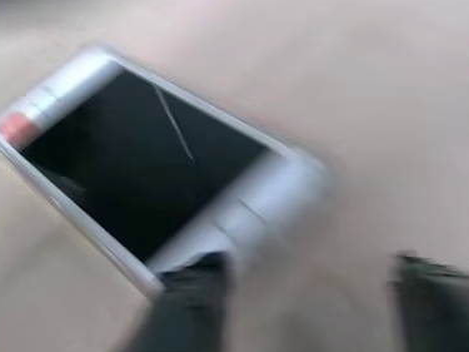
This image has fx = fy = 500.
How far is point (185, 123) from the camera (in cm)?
16.7
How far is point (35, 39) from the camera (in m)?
0.233
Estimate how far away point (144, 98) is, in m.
0.182
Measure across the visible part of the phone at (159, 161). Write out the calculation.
True size ~ 6.1 cm
Opposite edges: (88, 237), (213, 105)
Size in pixels = sqrt((213 - 88)**2 + (237 - 105)**2) = 182 px
